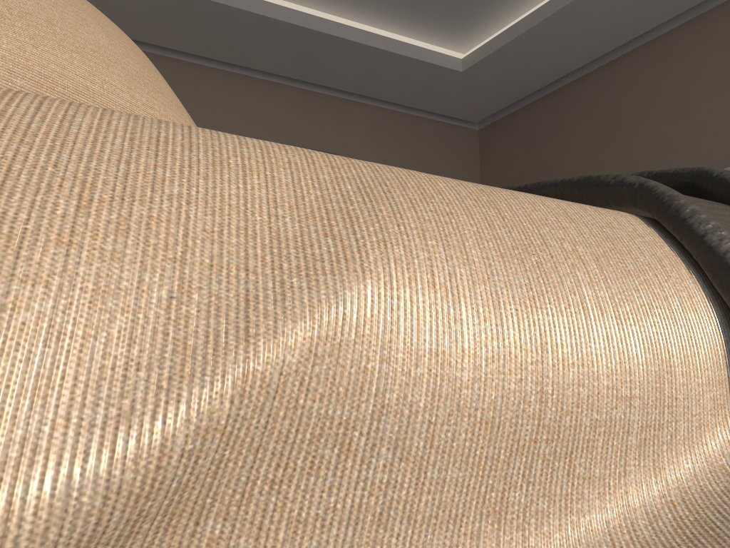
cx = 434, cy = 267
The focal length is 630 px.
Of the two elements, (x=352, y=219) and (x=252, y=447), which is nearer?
(x=252, y=447)

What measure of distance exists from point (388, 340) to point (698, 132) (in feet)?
11.3

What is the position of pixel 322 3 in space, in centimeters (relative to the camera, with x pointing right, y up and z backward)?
(-62, 148, -352)

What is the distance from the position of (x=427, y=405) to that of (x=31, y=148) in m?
0.18

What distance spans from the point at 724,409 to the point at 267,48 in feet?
12.1

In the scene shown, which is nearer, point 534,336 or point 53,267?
point 53,267

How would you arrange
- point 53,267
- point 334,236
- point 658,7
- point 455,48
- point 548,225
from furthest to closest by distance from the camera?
point 455,48 > point 658,7 > point 548,225 > point 334,236 > point 53,267

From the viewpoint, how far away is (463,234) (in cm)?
31

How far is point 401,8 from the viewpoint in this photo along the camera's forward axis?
357 cm

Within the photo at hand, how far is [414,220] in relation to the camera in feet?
0.98

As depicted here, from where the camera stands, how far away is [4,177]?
0.21m

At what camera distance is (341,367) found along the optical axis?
24 centimetres

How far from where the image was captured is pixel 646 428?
0.32 metres

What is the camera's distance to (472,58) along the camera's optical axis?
3841 mm

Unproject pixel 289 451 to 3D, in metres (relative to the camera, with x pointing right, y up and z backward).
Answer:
(-0.05, -0.07, -0.22)

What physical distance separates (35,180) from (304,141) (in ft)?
12.8

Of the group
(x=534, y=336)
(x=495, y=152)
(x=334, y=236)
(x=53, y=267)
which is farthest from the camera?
(x=495, y=152)

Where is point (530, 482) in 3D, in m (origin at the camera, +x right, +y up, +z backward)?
(0.04, -0.10, -0.28)

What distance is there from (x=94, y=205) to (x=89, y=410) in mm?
75

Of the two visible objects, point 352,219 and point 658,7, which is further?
point 658,7

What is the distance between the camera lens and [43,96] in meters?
0.27

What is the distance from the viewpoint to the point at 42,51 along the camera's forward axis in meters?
0.55

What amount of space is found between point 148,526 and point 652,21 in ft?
12.4
